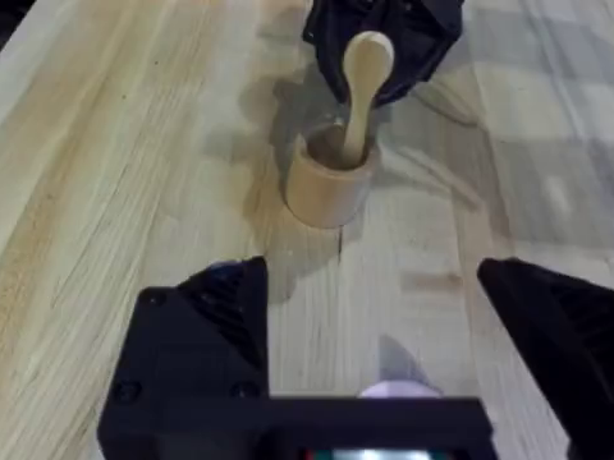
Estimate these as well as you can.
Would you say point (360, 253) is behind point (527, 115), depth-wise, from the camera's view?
No

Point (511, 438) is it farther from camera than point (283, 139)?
No

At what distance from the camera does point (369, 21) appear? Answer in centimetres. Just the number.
28.6

